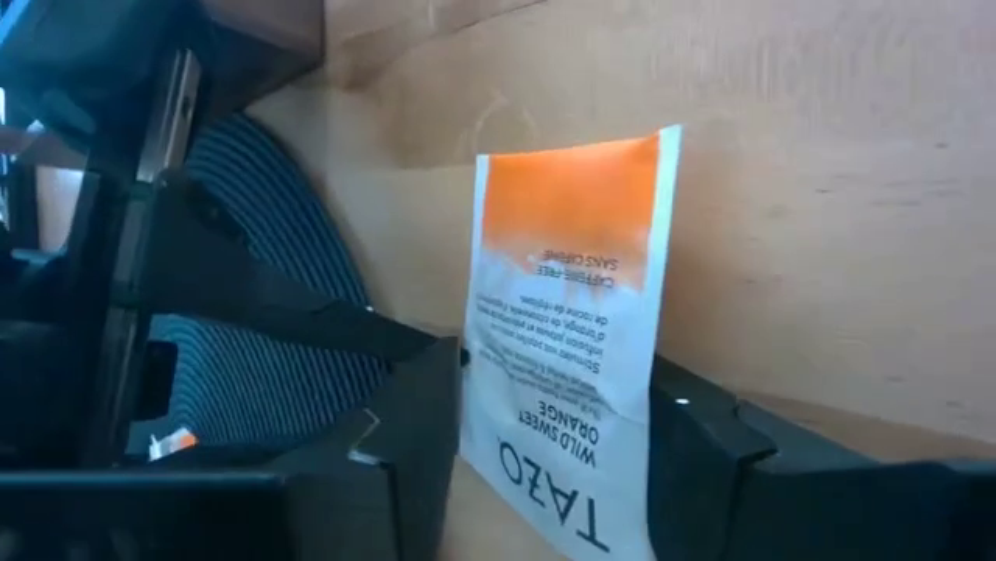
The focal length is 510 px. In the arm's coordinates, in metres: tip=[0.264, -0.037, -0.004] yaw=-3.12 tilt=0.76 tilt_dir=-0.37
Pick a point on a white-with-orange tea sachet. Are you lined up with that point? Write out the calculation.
White-with-orange tea sachet: pixel (568, 296)
Where the gripper would land if lowered straight down: (547, 365)
Gap right in the picture ≈ 0.005 m
Gap up in the picture ≈ 0.016 m
Picture right, in the arm's axes = (cos(yaw), sin(yaw)) = (cos(-3.12), sin(-3.12)) = (-1.000, -0.022)
Picture up, in the arm's axes = (-sin(yaw), cos(yaw)) = (0.022, -1.000)
Move = gap right × picture right + gap up × picture up = 0.005 × (-1.000, -0.022) + 0.016 × (0.022, -1.000) = (-0.005, -0.016) m
Goal = tip + move = (0.264, -0.037) + (-0.005, -0.016) = (0.259, -0.053) m
Distance to move = √((-0.005)² + (-0.016)²) = 0.017 m
Lined up (within 0.02 m)? 0.017 < 0.02, so yes
